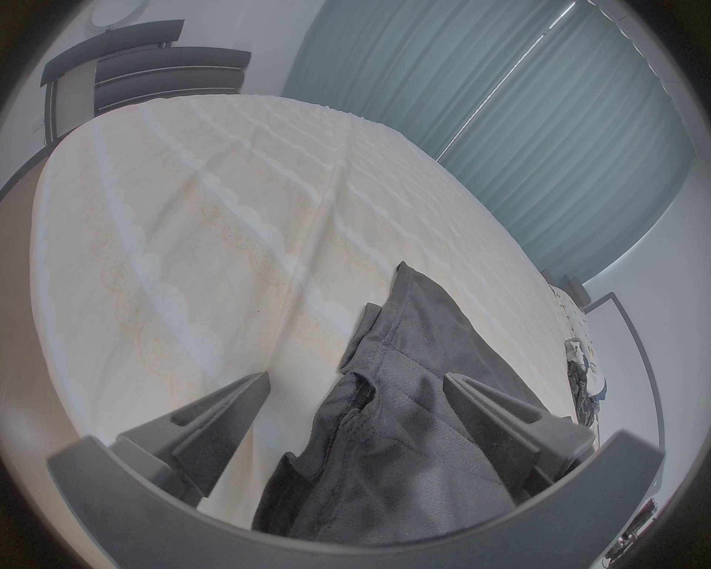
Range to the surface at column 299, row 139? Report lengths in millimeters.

approximately 250 millimeters

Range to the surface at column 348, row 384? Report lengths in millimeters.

approximately 96 millimeters

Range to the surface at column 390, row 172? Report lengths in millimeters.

approximately 342 millimeters

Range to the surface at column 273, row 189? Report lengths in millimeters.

approximately 156 millimeters

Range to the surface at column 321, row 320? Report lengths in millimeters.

approximately 112 millimeters

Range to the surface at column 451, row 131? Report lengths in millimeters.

approximately 1060 millimeters

